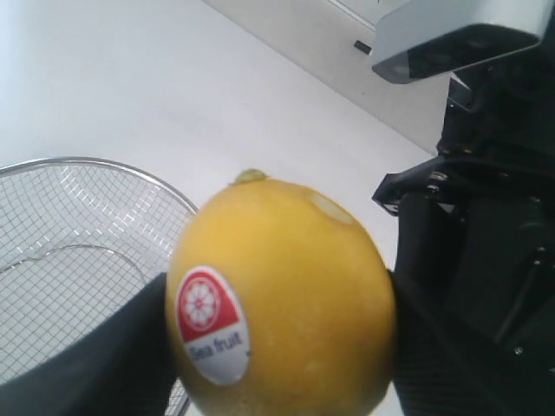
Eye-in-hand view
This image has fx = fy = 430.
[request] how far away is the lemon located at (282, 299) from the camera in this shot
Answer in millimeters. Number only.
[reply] 81
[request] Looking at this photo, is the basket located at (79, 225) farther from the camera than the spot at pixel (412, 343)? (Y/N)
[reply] Y
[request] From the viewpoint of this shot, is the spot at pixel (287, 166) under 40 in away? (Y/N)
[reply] Y
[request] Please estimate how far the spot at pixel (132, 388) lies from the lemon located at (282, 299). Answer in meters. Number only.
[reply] 0.032
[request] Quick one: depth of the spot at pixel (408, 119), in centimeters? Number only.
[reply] 77.5
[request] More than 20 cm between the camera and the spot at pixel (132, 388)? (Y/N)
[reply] N
